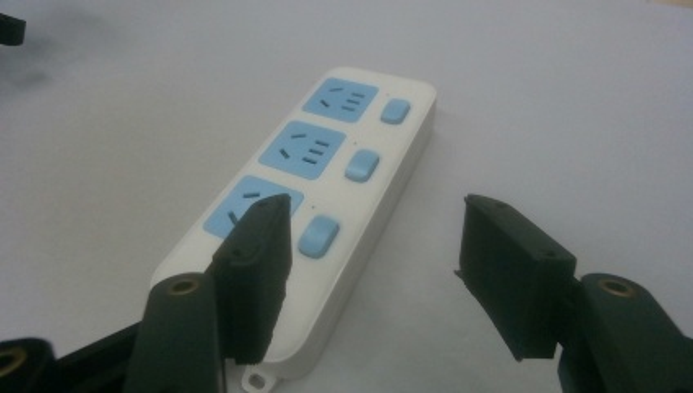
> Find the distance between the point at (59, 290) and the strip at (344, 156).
They're about 6.1 in apart.
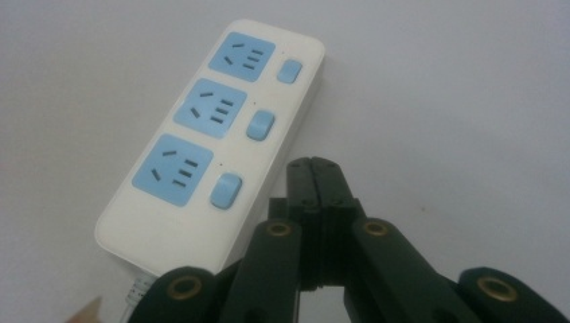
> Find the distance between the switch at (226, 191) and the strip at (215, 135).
They're about 1.4 in apart.
